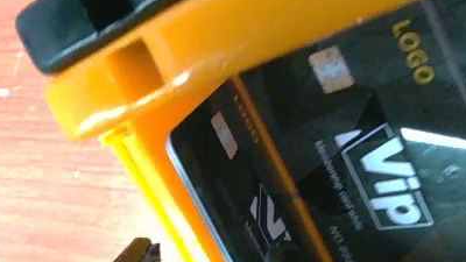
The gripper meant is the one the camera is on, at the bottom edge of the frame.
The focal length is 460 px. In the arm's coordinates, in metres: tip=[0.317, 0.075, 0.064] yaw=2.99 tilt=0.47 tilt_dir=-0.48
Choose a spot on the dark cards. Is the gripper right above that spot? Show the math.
Dark cards: at (397, 172)
Spot straight below the gripper: (241, 224)
Error right in the picture ≈ 0.031 m
Error up in the picture ≈ 0.008 m
Picture right, in the arm's axes = (cos(yaw), sin(yaw)) = (cos(2.99), sin(2.99)) = (-0.989, 0.151)
Picture up, in the arm's axes = (-sin(yaw), cos(yaw)) = (-0.151, -0.989)
Move = error right · picture right + error up · picture up = 0.031 · (-0.989, 0.151) + 0.008 · (-0.151, -0.989) = (-0.032, -0.003) m
Goal = tip + move = (0.317, 0.075) + (-0.032, -0.003) = (0.285, 0.072) m
Length of the move = √((-0.032)² + (-0.003)²) = 0.032 m
Lined up (within 0.02 m)? 0.032 ≥ 0.02, so no
